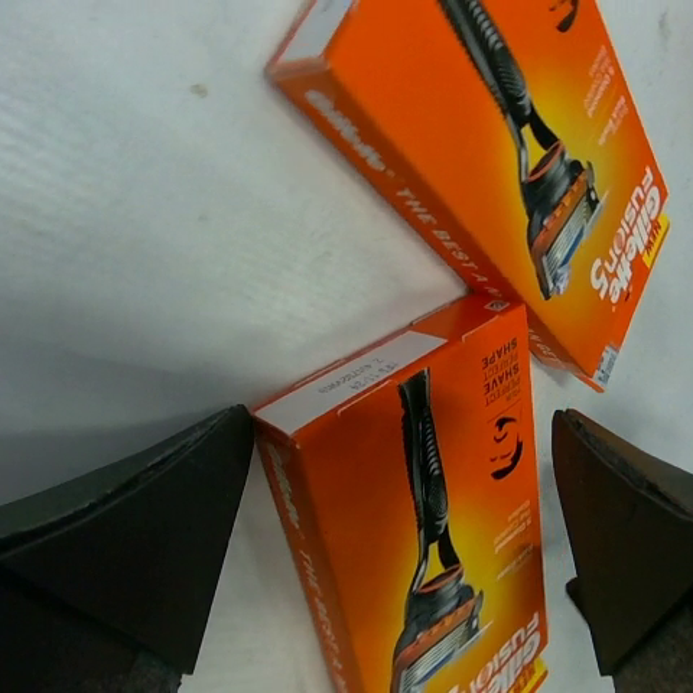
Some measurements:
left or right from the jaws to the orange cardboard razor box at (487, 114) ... Right
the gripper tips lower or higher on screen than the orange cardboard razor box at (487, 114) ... Lower
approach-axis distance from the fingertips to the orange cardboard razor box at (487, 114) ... 72 millimetres
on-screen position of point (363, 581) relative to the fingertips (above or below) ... Below
